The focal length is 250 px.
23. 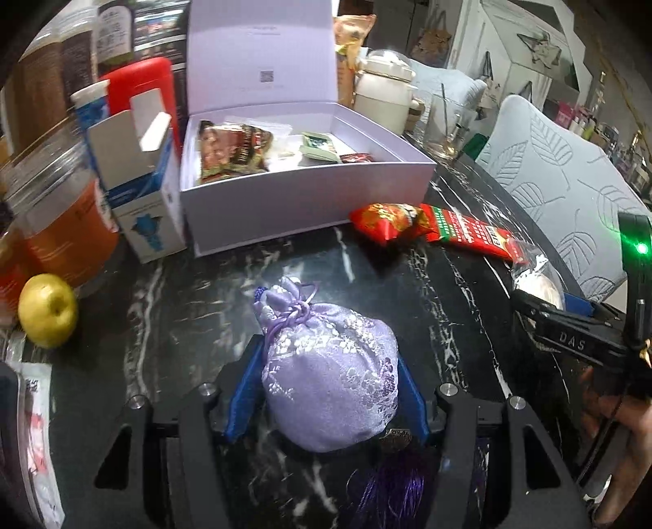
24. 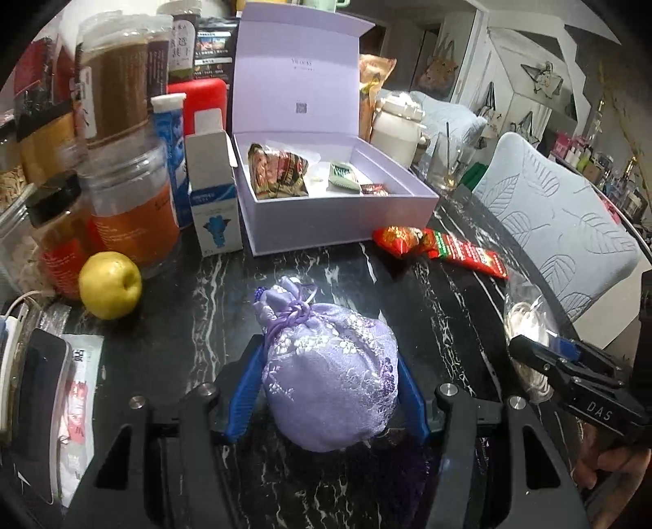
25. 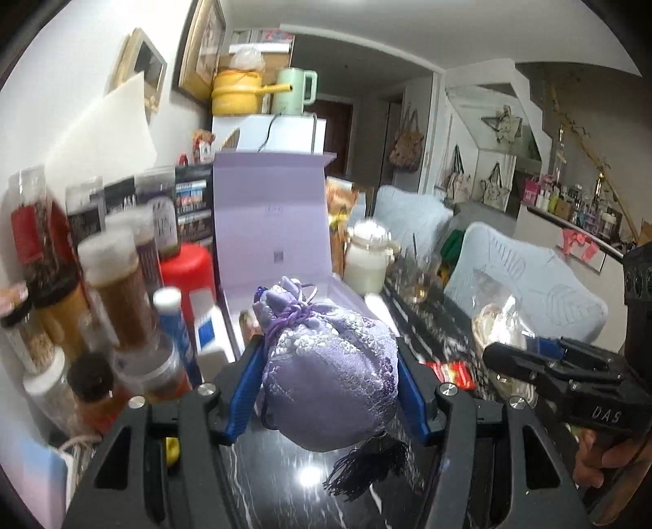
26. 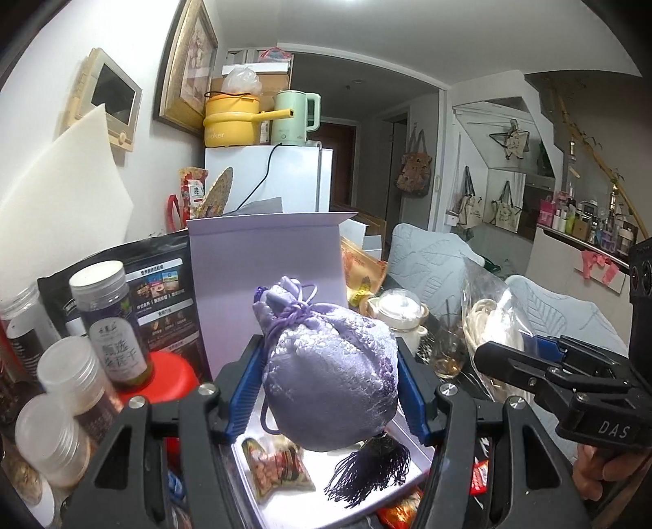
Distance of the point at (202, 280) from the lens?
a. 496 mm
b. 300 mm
b. 300 mm
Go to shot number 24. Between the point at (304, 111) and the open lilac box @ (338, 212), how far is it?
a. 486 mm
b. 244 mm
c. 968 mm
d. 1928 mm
b. 244 mm
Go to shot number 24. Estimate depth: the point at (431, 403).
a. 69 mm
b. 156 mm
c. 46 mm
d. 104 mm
a. 69 mm
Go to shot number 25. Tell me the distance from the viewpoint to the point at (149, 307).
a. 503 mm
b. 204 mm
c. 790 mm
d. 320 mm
b. 204 mm
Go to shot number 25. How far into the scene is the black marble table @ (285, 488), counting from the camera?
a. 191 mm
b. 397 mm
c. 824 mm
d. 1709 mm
a. 191 mm
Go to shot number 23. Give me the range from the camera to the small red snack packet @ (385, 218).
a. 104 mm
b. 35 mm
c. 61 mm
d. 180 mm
d. 180 mm
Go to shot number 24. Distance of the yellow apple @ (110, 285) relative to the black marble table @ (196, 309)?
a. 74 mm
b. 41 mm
a. 74 mm
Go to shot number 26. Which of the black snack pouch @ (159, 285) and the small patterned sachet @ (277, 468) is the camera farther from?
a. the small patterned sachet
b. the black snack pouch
b. the black snack pouch
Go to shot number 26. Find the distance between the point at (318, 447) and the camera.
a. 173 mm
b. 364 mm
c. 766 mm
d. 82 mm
d. 82 mm
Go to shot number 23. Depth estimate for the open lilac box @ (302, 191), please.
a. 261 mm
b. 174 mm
b. 174 mm
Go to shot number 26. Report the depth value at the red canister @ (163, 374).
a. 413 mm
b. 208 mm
b. 208 mm
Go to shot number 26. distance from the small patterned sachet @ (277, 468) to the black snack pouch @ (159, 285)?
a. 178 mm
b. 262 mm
b. 262 mm
